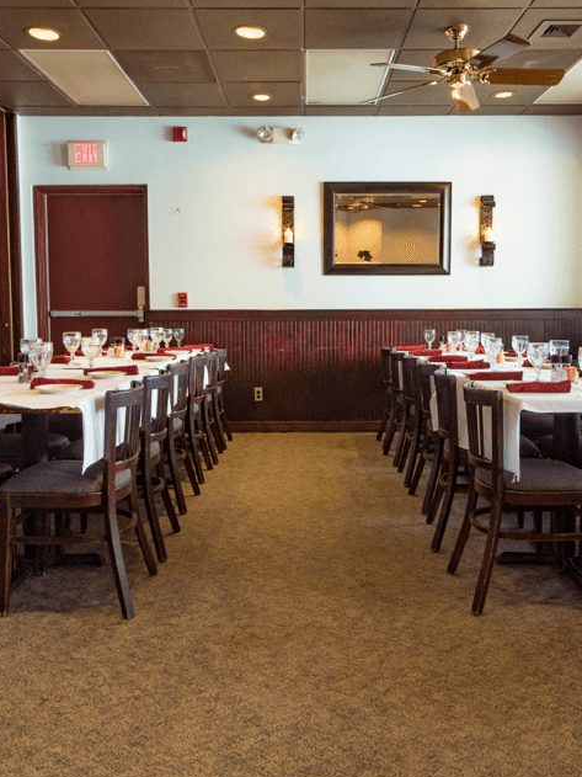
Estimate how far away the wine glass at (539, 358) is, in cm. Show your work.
Endpoints: (539, 342), (537, 380)
Real size ≈ 17.8 cm
Size in the image = √((539 - 537)² + (380 - 342)²) = 38 px
Focal length ≈ 670 px
Distance = focal length · real size / size in the image = 670 · 17.8 / 38 = 313.8 cm
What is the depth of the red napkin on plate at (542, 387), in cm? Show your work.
Endpoints: (506, 386), (571, 386)
Real size ≈ 27.6 cm
Size in the image = 571 - 506 = 65 px
Distance = focal length · real size / size in the image = 670 · 27.6 / 65 = 284.5 cm
